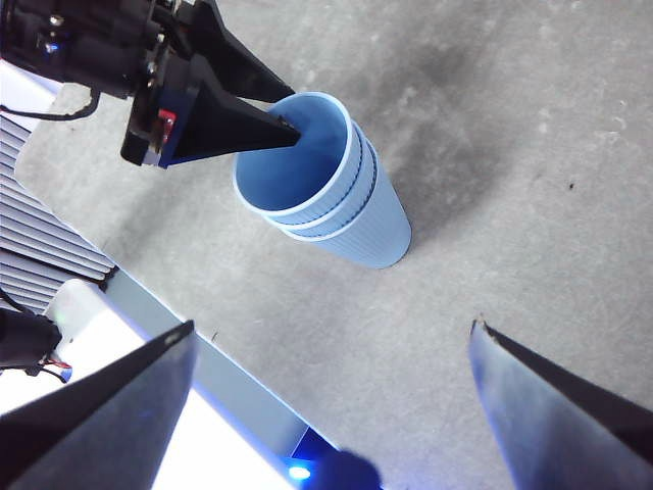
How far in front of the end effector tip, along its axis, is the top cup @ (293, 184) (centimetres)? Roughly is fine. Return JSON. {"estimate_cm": 21}
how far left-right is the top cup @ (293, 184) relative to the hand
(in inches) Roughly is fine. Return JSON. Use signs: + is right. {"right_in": -1}
